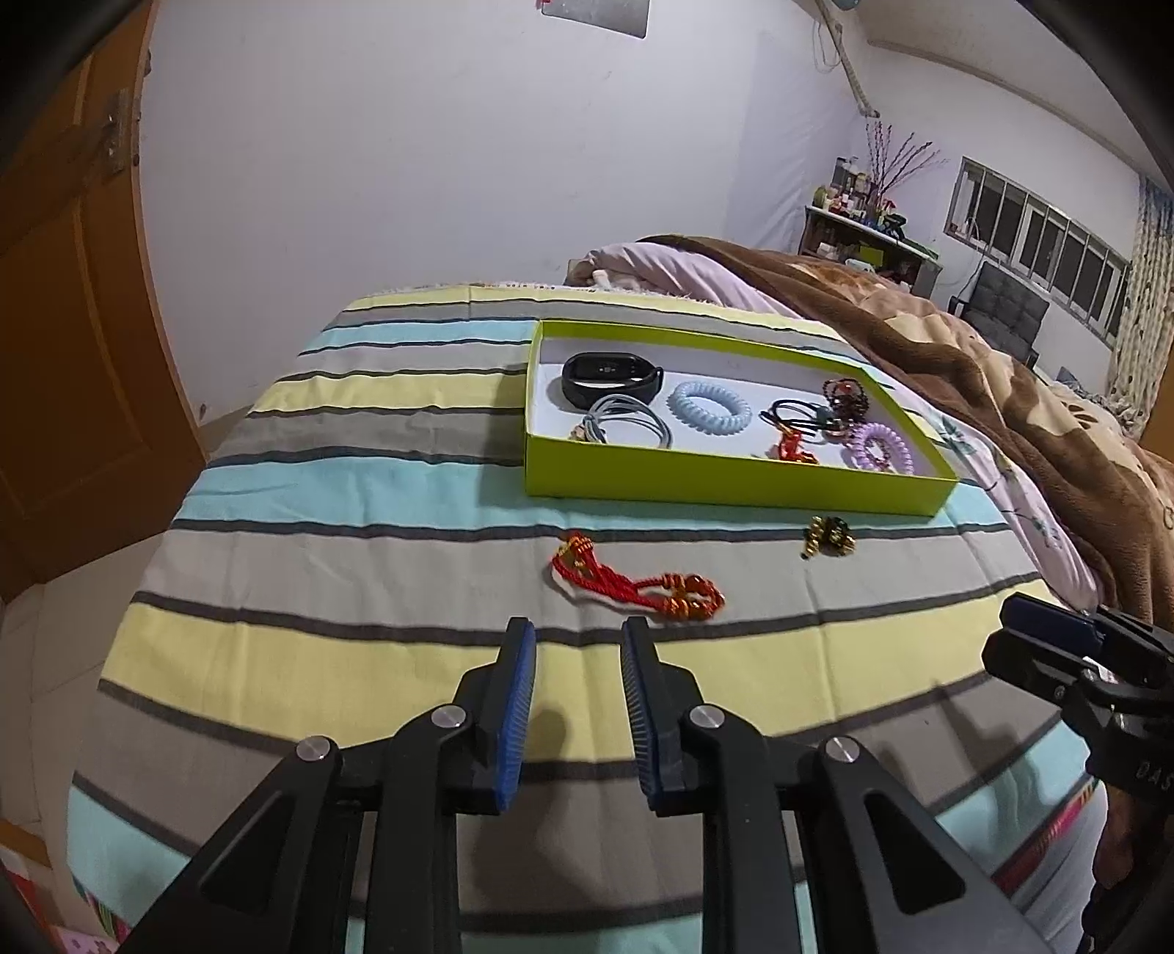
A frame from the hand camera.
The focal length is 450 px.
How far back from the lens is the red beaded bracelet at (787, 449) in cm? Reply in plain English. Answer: Along the camera's viewing axis, the red beaded bracelet at (787, 449) is 24.2 cm out.
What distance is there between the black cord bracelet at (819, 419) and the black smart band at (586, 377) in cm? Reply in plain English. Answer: The distance of the black cord bracelet at (819, 419) from the black smart band at (586, 377) is about 17.4 cm.
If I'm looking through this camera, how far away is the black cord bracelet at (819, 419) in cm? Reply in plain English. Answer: The black cord bracelet at (819, 419) is at a depth of 29.6 cm.
